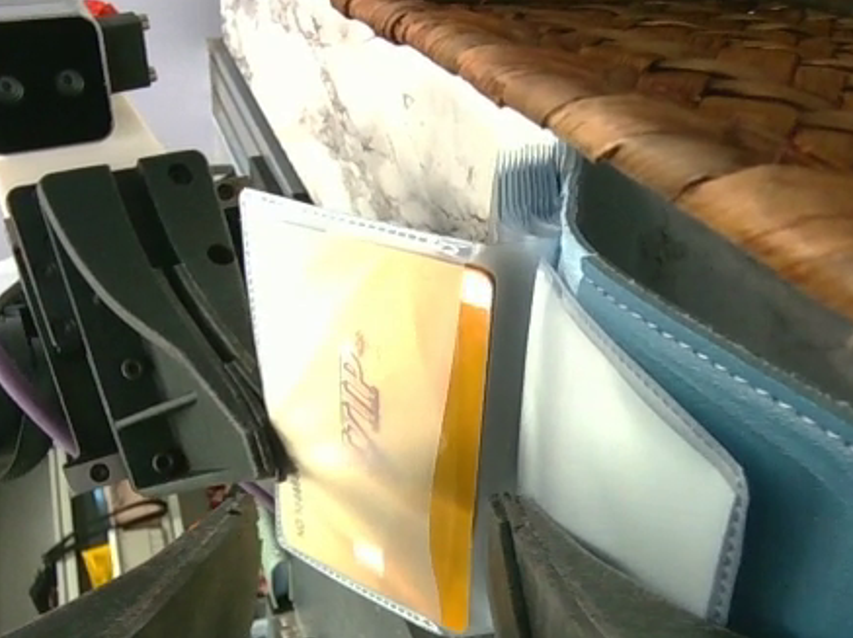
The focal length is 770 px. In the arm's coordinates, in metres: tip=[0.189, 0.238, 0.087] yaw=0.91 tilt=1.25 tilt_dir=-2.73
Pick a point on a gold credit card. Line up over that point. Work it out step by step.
Gold credit card: pixel (371, 328)
Spot straight below the gripper: (424, 503)
Error right in the picture: about -0.009 m
Error up in the picture: about 0.035 m
Picture right, in the arm's axes = (cos(yaw), sin(yaw)) = (cos(0.91), sin(0.91)) = (0.614, 0.790)
Picture up, in the arm's axes = (-sin(yaw), cos(yaw)) = (-0.790, 0.614)
Move = error right * picture right + error up * picture up = -0.009 * (0.614, 0.790) + 0.035 * (-0.790, 0.614) = (-0.033, 0.014) m
Target = tip + move = (0.189, 0.238) + (-0.033, 0.014) = (0.156, 0.252) m
Length of the move = sqrt((-0.033)^2 + 0.014^2) = 0.036 m
Lined up before moving (within 0.02 m)? 0.036 >= 0.02, so no
